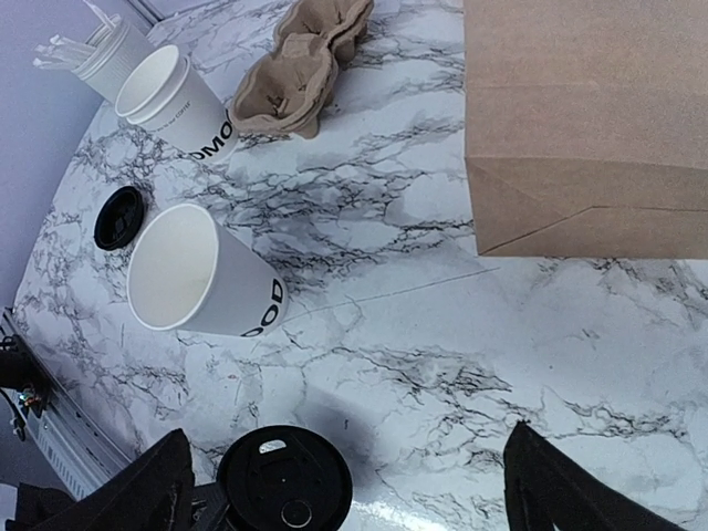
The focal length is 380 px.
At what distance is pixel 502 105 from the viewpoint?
17.3cm

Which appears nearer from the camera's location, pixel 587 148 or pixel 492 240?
pixel 587 148

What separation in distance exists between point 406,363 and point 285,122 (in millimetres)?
221

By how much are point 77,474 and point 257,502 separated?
0.360m

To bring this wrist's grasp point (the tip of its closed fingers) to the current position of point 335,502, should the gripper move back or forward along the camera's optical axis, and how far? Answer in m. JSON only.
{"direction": "forward", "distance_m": 0.109}

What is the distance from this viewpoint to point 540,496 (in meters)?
0.072

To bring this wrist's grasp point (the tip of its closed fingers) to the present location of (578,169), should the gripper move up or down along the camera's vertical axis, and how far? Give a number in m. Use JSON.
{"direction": "up", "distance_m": 0.095}

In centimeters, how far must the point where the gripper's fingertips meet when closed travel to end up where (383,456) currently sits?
18.0

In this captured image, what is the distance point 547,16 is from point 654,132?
0.108 meters

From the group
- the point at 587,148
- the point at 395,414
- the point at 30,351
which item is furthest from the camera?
the point at 30,351

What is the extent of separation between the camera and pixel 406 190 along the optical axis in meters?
0.309

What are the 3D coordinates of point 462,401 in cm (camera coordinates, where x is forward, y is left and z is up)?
(24.2, -8.1, -9.5)

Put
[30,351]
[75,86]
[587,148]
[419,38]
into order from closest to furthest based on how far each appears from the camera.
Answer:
[587,148] → [419,38] → [30,351] → [75,86]

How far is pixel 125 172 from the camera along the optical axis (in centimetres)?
49.2

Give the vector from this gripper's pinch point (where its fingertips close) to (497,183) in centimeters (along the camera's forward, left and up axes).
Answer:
(8.6, -7.5, 9.2)

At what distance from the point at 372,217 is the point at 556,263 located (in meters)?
0.151

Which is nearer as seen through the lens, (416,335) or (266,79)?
(416,335)

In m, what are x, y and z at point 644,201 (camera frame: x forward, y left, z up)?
(0.160, -0.161, 0.032)

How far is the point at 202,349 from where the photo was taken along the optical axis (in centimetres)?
33.7

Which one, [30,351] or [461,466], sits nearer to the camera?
[461,466]

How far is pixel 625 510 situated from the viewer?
0.048 meters

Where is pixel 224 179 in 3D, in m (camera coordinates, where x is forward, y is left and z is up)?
(0.396, 0.132, 0.090)

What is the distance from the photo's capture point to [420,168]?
0.310 meters

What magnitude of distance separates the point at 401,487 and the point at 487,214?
0.636 ft

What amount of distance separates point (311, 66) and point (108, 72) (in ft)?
0.929

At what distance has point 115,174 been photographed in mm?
505

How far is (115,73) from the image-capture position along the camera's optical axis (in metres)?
0.397
